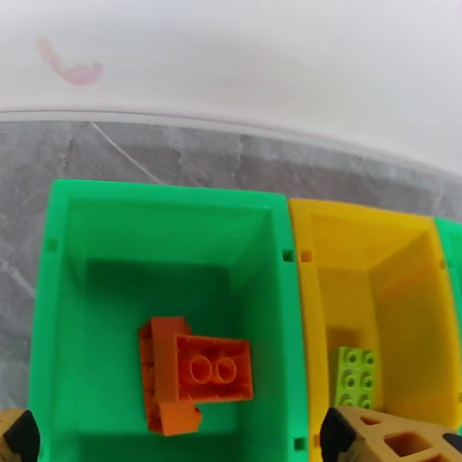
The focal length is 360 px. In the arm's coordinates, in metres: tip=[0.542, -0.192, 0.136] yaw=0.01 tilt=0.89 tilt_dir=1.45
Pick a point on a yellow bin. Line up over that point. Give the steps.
Yellow bin: at (414, 266)
Where the gripper would land: (154, 415)
Error right in the image ≈ 0.175 m
Error up in the image ≈ 0.084 m
Image right, in the arm's axes = (cos(yaw), sin(yaw)) = (cos(0.01), sin(0.01)) = (1.000, 0.010)
Image up, in the arm's axes = (-sin(yaw), cos(yaw)) = (-0.010, 1.000)
Move = error right × image right + error up × image up = 0.175 × (1.000, 0.010) + 0.084 × (-0.010, 1.000) = (0.174, 0.086) m
Target = tip + move = (0.542, -0.192) + (0.174, 0.086) = (0.716, -0.106) m
Distance to move = √(0.174² + 0.086²) = 0.194 m
Already lined up (within 0.02 m)? 0.194 ≥ 0.02, so no
